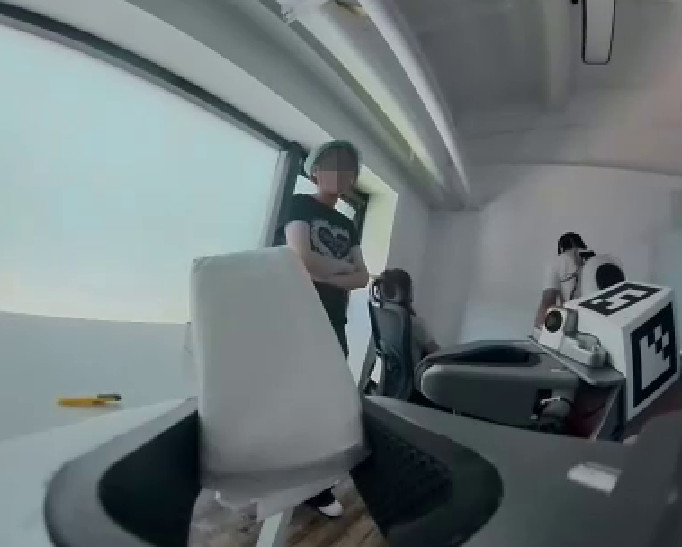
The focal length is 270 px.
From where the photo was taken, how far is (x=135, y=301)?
38.79 inches

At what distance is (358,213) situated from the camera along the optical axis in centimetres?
230.9

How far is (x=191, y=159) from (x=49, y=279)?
84.1 centimetres

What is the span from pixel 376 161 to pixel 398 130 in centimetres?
26.1

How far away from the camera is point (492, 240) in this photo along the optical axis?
2.72m

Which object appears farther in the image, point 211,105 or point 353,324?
point 353,324

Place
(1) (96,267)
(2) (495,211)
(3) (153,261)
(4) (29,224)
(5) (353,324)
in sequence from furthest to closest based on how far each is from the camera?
(2) (495,211) > (5) (353,324) > (3) (153,261) > (1) (96,267) > (4) (29,224)

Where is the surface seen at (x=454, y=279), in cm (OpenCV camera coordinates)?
(119.5, 6.7, 285.5)

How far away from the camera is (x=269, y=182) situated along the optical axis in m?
1.56

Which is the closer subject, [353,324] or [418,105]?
[418,105]

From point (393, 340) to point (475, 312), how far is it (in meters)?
1.39

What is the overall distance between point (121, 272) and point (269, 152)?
3.562 feet

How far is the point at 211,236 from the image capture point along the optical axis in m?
1.28

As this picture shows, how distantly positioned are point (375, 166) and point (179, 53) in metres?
1.41

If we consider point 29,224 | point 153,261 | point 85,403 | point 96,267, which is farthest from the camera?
point 153,261

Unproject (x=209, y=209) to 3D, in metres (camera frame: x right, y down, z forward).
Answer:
(-0.659, -0.332, 1.247)

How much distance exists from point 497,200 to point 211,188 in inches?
108.90

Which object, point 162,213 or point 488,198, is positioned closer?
point 162,213

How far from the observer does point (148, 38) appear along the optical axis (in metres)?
0.65

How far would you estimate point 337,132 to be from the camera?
4.748ft

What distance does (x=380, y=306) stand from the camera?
176.8 cm

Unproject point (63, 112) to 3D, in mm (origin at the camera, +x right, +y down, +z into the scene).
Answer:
(-1017, -636, 599)

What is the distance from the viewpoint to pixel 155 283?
1.06 m
